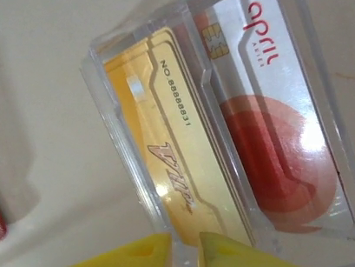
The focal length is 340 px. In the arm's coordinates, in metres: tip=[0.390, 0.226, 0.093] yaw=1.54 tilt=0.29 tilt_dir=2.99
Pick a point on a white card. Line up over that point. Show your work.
White card: pixel (278, 120)
Where the gripper would land: (181, 196)
Gap right in the image ≈ 0.031 m
Gap up in the image ≈ 0.033 m
Image right, in the arm's axes = (cos(yaw), sin(yaw)) = (cos(1.54), sin(1.54)) = (0.031, 1.000)
Image up, in the arm's axes = (-sin(yaw), cos(yaw)) = (-1.000, 0.031)
Move = gap right × image right + gap up × image up = 0.031 × (0.031, 1.000) + 0.033 × (-1.000, 0.031) = (-0.032, 0.032) m
New position = tip + move = (0.390, 0.226) + (-0.032, 0.032) = (0.358, 0.258) m
Length of the move = √((-0.032)² + 0.032²) = 0.045 m
Lined up already (within 0.02 m)? 0.045 ≥ 0.02, so no
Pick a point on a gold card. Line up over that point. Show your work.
Gold card: pixel (166, 145)
Where the gripper would land: (181, 196)
Gap right in the image ≈ -0.006 m
Gap up in the image ≈ 0.020 m
Image right, in the arm's axes = (cos(yaw), sin(yaw)) = (cos(1.54), sin(1.54)) = (0.031, 1.000)
Image up, in the arm's axes = (-sin(yaw), cos(yaw)) = (-1.000, 0.031)
Move = gap right × image right + gap up × image up = -0.006 × (0.031, 1.000) + 0.020 × (-1.000, 0.031) = (-0.020, -0.005) m
New position = tip + move = (0.390, 0.226) + (-0.020, -0.005) = (0.370, 0.221) m
Length of the move = √((-0.020)² + (-0.005)²) = 0.021 m
Lined up already (within 0.02 m)? 0.021 ≥ 0.02, so no
